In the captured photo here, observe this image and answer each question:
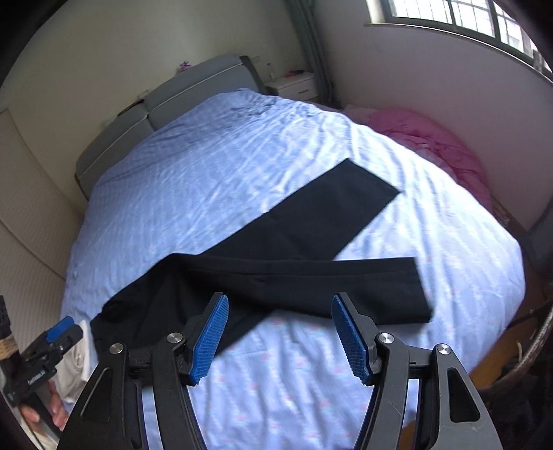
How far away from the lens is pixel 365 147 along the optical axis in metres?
0.574

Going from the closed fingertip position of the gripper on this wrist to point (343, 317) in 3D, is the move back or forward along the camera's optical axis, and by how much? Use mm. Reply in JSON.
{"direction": "back", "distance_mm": 39}

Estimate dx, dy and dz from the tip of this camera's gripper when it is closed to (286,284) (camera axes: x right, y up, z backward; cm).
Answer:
(1.2, -5.2, -26.0)

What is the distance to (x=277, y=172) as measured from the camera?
1.985ft

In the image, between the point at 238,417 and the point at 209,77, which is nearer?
the point at 238,417

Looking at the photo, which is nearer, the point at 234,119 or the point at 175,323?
the point at 175,323

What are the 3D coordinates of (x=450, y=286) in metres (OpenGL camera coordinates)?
(0.314, -0.090, -0.290)

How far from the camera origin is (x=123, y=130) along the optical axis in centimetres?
119.5

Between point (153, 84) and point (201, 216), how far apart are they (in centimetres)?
167.1

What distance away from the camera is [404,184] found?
45.2 centimetres

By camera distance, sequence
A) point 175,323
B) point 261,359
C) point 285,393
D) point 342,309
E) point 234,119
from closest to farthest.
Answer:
point 342,309 → point 285,393 → point 261,359 → point 175,323 → point 234,119

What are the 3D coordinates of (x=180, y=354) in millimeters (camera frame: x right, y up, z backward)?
(-38, -46, -68)

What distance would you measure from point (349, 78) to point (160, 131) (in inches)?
59.53

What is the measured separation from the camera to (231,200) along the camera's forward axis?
591 millimetres

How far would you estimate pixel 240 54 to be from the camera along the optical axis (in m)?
1.360

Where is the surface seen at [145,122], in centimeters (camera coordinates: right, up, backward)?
(-104.7, 89.7, -124.8)

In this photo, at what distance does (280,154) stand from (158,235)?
1.552 feet

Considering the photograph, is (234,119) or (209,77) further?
(209,77)

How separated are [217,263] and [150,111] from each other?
157.8 centimetres

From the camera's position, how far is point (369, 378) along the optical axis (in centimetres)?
5.7

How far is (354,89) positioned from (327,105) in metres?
0.353

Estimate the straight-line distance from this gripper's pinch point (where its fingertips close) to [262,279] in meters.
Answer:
0.285

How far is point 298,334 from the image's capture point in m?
0.338

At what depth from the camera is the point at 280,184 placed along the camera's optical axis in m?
0.570

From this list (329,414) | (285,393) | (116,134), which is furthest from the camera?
(116,134)

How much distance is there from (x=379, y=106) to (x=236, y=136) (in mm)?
1168

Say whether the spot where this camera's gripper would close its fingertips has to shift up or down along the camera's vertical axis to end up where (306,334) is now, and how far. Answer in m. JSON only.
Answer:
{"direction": "down", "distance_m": 0.129}
